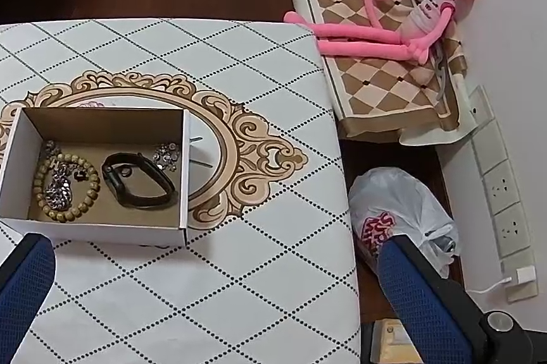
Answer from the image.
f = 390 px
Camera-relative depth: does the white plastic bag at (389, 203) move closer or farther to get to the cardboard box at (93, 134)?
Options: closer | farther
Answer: closer
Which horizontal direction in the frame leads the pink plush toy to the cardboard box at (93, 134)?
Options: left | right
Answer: left
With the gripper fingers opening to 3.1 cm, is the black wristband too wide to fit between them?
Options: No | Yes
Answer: Yes
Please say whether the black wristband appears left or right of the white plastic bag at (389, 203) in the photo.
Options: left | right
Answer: left
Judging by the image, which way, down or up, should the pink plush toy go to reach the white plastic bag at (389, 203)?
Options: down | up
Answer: down
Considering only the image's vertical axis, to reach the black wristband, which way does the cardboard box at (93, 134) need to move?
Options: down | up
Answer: down
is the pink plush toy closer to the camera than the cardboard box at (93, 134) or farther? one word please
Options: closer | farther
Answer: farther
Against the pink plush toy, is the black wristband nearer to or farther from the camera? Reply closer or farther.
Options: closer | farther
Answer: closer
